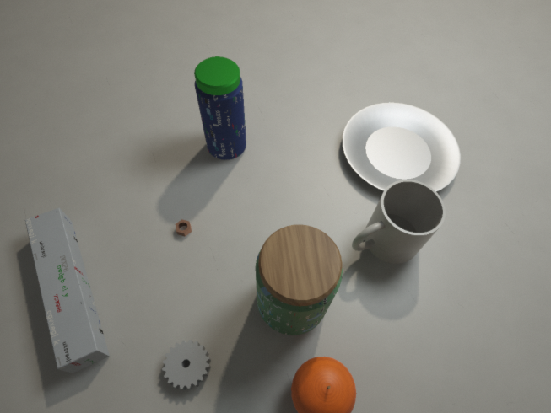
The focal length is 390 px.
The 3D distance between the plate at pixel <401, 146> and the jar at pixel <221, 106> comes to 29.6 cm.
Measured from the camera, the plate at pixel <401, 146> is 61.4 cm away.
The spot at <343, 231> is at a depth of 54.1 cm.
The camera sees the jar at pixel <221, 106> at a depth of 49.3 cm.
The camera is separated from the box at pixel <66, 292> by 44.9 cm.
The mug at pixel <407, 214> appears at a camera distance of 53.7 cm.
